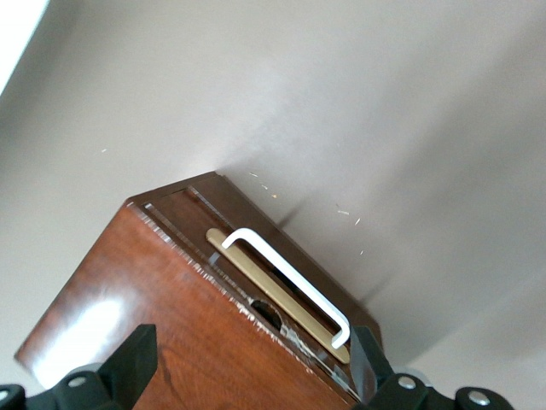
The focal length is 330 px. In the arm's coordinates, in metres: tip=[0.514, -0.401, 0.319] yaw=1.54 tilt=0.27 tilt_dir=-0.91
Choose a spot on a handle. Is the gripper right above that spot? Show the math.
Handle: at (290, 278)
Going straight down, the gripper lands at: (316, 193)
Offset right in the image: about -0.010 m
Offset up in the image: about -0.053 m
Image right, in the arm's axes = (cos(yaw), sin(yaw)) = (cos(1.54), sin(1.54)) = (0.031, 1.000)
Image up, in the arm's axes = (-sin(yaw), cos(yaw)) = (-1.000, 0.031)
Move = offset right * image right + offset up * image up = -0.010 * (0.031, 1.000) + (-0.053) * (-1.000, 0.031) = (0.053, -0.012) m
Target = tip + move = (0.514, -0.401) + (0.053, -0.012) = (0.567, -0.413) m
Length of the move = sqrt(0.053^2 + (-0.012)^2) = 0.054 m
Lined up (within 0.02 m)? 0.054 >= 0.02, so no
